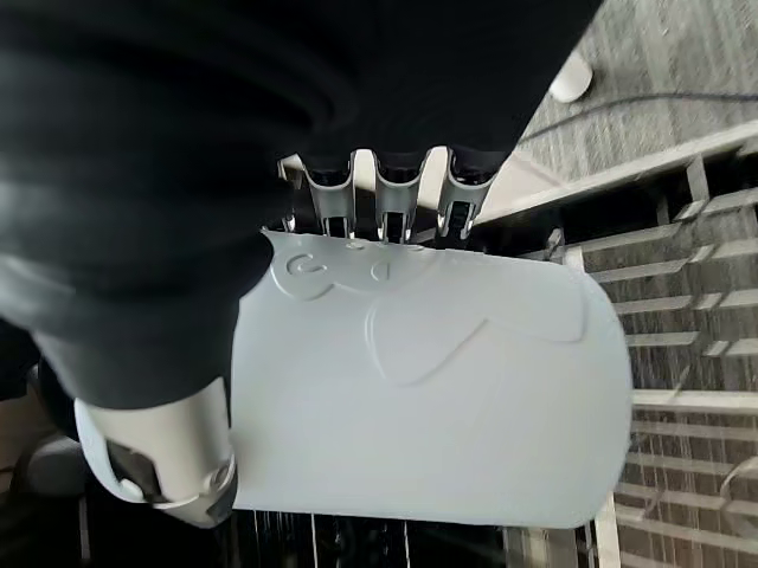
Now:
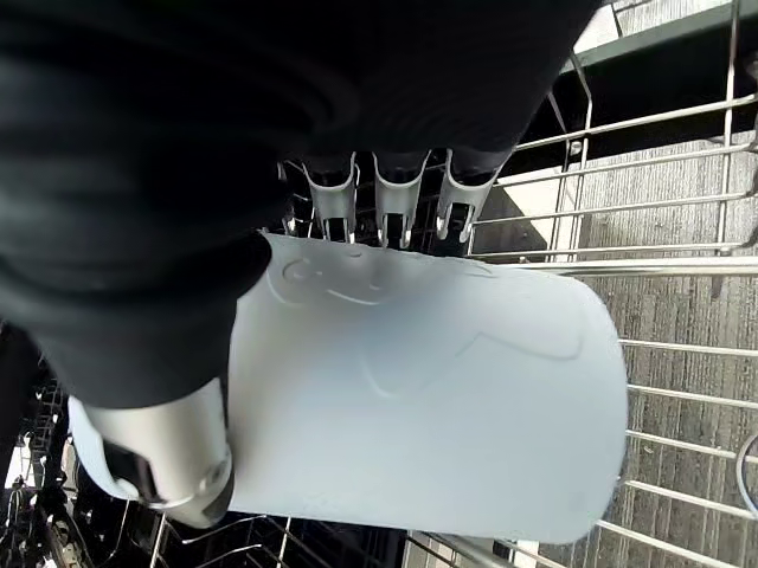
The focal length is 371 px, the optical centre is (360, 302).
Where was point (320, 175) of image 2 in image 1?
on the gripper
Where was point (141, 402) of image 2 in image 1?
on the gripper
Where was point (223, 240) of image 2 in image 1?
on the gripper
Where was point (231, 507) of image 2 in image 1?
on the gripper
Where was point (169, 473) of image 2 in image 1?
on the gripper
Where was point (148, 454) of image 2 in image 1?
on the gripper
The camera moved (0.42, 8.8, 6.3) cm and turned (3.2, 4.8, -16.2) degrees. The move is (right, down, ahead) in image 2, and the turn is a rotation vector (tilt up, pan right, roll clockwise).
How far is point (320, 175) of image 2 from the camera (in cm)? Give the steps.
In image 1: it moves with the camera, so can't triangulate
Depth by eye ~ 12.3 cm
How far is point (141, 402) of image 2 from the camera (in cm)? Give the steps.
In image 1: it moves with the camera, so can't triangulate
Depth by eye ~ 6.9 cm
